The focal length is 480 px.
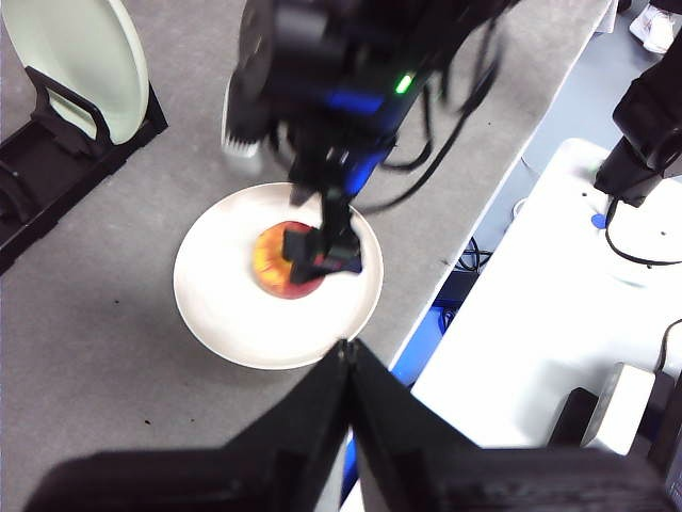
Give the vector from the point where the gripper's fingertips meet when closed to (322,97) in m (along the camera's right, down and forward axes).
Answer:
(-0.014, -0.112, 0.127)

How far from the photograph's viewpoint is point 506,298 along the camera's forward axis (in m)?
0.486

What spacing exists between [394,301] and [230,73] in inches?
14.28

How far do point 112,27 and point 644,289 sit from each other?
22.67 inches

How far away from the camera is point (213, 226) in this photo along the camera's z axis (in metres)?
0.495

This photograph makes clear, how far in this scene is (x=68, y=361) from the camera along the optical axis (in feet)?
1.460

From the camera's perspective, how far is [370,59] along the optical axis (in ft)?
0.812

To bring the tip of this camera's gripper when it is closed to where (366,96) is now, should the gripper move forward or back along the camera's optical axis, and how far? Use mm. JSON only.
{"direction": "forward", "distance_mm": 130}

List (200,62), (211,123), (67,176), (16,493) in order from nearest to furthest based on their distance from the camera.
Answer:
(16,493) → (67,176) → (211,123) → (200,62)

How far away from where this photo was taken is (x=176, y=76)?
60.7cm

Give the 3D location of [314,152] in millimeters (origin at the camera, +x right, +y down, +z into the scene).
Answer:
(-22, -67, 309)

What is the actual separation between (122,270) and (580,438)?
0.449m

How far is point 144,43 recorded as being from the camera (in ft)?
2.067

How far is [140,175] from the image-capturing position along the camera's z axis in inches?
21.26

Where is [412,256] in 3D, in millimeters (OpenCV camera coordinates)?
(67, 0, 508)

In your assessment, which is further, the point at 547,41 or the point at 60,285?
the point at 547,41

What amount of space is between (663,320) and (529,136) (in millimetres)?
253

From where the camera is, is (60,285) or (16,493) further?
(60,285)

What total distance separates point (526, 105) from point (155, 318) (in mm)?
501

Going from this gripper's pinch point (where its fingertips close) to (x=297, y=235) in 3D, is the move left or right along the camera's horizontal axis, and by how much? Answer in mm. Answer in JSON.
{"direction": "left", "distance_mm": 44}

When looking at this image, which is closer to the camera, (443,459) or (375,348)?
(443,459)

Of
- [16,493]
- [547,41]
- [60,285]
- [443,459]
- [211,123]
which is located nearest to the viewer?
[443,459]

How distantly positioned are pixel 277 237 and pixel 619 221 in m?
0.370

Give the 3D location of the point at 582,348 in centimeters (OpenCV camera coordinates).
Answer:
(22.3, 8.8, 46.5)

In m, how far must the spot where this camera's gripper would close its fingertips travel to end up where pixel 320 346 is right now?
0.324

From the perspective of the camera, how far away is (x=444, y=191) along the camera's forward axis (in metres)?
0.546

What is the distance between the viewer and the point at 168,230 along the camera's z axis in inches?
20.08
